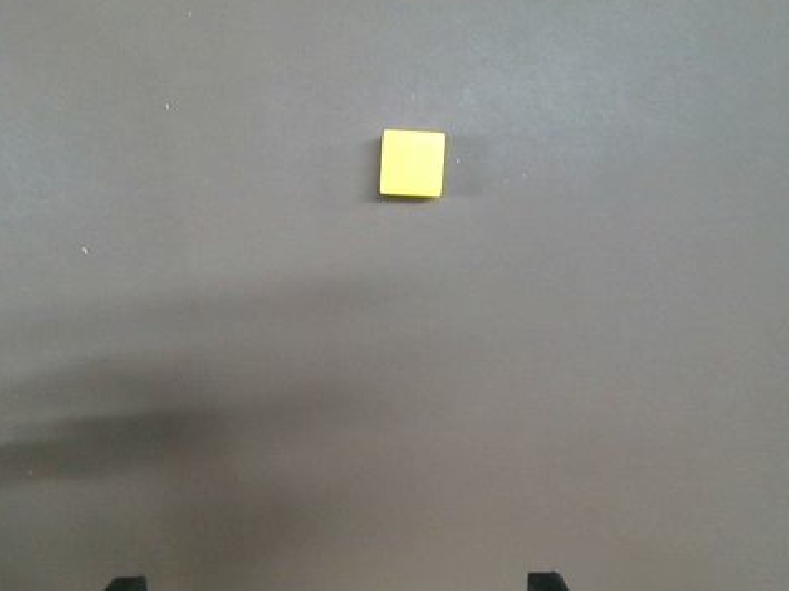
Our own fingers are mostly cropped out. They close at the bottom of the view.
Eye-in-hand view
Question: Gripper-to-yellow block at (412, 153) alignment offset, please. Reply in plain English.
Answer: 1.6 inches to the right and 7.1 inches up, then it's aligned.

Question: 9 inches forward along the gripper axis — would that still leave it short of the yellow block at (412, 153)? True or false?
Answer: True.

